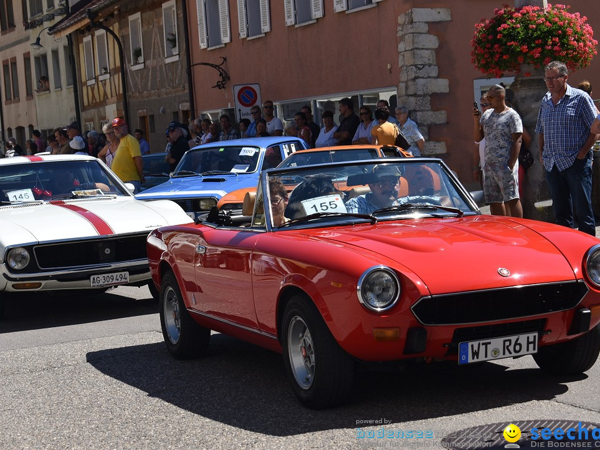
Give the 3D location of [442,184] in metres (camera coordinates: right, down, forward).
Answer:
(0.94, -0.27, 6.58)

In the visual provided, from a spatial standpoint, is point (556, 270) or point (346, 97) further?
point (346, 97)

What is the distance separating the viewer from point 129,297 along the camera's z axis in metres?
11.1

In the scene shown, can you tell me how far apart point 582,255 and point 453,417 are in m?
1.15

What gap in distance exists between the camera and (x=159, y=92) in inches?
1262

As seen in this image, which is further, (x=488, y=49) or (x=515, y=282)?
(x=488, y=49)

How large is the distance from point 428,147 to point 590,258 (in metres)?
13.5

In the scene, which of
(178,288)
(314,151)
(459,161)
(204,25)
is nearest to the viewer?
(178,288)

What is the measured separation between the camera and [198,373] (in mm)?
6766

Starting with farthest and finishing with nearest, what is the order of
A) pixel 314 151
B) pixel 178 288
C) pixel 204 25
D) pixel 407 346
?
1. pixel 204 25
2. pixel 314 151
3. pixel 178 288
4. pixel 407 346

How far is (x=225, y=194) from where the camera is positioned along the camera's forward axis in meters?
13.5

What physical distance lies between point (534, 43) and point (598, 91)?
616 centimetres

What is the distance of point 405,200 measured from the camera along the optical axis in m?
6.32

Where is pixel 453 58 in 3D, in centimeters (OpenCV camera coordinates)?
(290, -315, 1880)

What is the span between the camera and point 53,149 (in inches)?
876

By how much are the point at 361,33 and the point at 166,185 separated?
741 centimetres

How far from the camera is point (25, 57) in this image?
47184 mm

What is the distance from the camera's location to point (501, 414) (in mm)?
5055

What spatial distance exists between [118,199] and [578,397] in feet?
21.9

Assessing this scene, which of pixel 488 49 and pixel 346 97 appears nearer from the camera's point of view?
pixel 488 49

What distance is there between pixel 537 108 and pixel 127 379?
30.5ft

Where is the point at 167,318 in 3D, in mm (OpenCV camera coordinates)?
(-1002, 707, 7567)

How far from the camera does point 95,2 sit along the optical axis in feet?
115
